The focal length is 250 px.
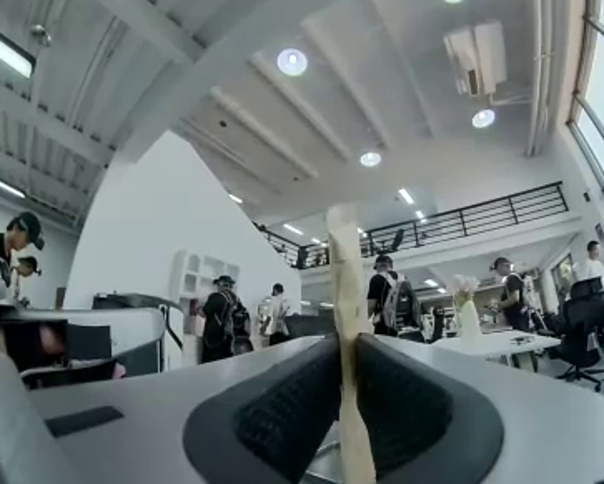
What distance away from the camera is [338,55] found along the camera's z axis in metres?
4.227

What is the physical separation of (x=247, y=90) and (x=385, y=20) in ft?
11.252

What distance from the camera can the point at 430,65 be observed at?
393.4 centimetres

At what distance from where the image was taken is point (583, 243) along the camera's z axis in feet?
10.499

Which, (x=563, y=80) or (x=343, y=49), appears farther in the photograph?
(x=343, y=49)

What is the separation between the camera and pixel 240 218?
15.553 feet

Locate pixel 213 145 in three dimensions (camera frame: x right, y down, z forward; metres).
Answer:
(-2.524, -2.616, 6.697)

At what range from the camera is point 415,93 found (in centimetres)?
472.6

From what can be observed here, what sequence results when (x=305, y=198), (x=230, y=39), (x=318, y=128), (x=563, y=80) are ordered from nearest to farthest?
(x=230, y=39) → (x=563, y=80) → (x=318, y=128) → (x=305, y=198)

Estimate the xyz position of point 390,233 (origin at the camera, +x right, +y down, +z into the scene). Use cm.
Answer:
(232.5, -19.8, 638.0)

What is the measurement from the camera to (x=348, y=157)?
7.016 m

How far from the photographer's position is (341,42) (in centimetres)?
397.8

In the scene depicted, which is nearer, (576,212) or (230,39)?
(230,39)

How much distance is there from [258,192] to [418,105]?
585.8 centimetres

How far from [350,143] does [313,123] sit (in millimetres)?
1276

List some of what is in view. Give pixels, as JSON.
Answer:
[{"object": "packet", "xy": [351, 341]}]

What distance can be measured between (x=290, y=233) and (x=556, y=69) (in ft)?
27.172

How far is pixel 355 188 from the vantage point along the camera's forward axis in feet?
22.784
